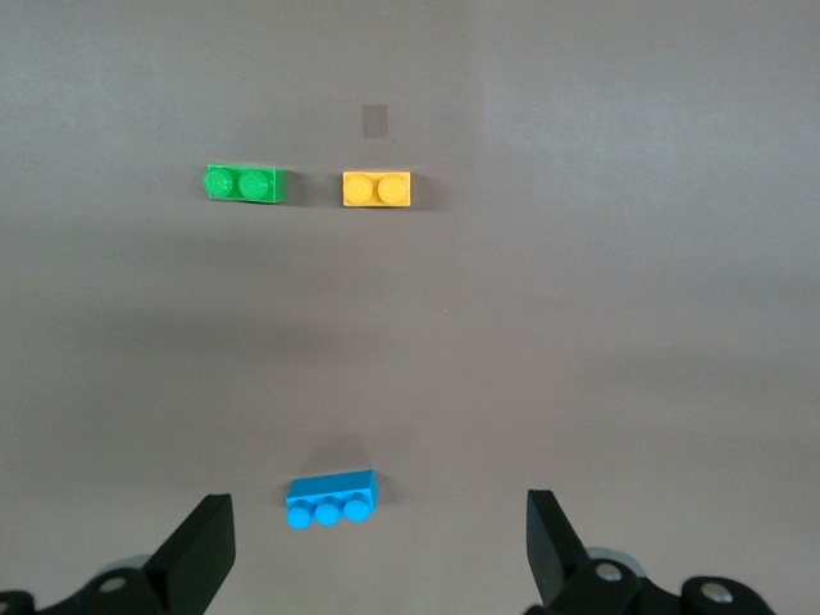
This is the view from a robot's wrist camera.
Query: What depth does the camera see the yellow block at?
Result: 17.4 inches.
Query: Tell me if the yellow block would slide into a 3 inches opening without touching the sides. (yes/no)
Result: Yes.
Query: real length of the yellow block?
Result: 2.4 inches.
